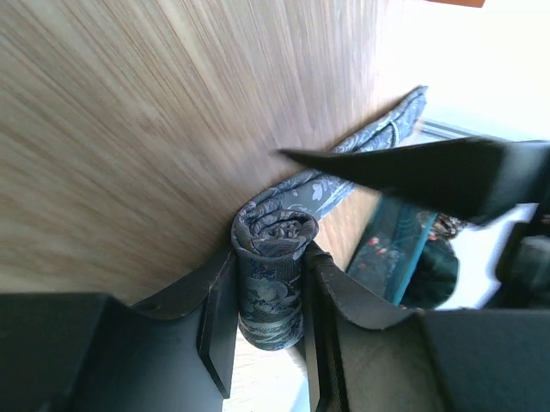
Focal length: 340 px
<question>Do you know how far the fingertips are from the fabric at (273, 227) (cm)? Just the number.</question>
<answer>1.2</answer>
